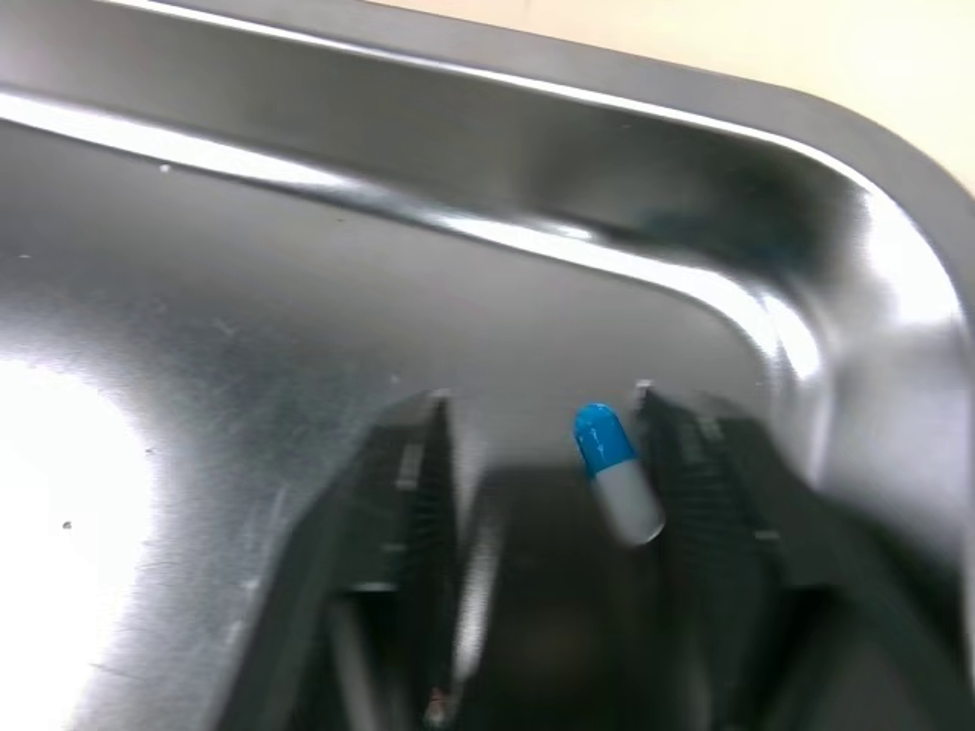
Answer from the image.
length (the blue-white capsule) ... 2.5cm
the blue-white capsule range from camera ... 9.2cm
